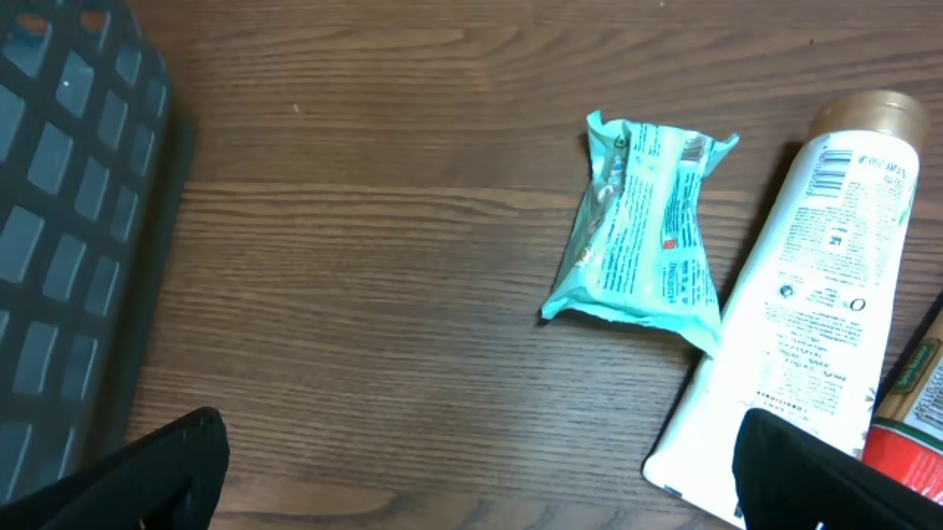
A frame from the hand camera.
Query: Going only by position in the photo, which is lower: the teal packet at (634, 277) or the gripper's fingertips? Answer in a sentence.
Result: The gripper's fingertips are lower in the photo.
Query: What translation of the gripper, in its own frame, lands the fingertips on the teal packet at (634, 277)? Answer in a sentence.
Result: It's 7.4 cm right, 2.9 cm down and 12.5 cm forward in the gripper's frame.
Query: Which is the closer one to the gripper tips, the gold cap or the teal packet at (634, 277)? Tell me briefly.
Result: The teal packet — that one's closer.
